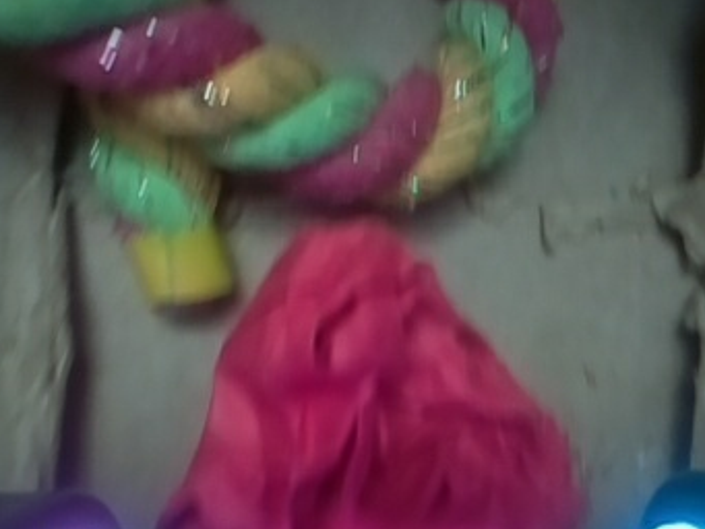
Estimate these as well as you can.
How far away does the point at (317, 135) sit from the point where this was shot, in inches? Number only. 3.5
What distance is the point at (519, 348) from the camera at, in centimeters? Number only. 11.5
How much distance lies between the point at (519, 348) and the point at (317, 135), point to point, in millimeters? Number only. 52
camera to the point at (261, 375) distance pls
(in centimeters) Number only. 7.7
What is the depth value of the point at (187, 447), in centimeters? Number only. 10.5
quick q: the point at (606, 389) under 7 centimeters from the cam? no
